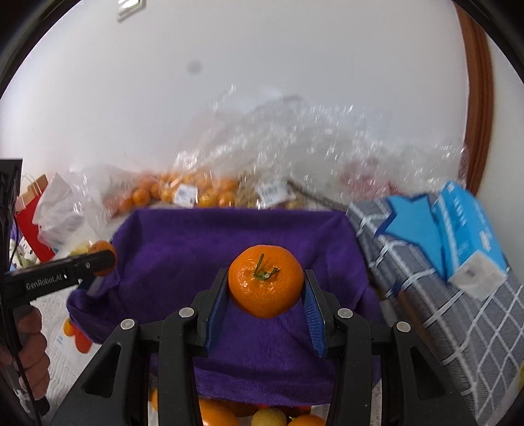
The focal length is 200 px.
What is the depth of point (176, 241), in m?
0.272
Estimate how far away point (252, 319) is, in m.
0.175
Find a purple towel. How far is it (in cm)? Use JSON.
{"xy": [172, 253], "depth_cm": 25.3}
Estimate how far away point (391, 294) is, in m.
0.166
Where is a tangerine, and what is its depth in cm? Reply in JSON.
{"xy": [266, 275], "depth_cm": 9.6}
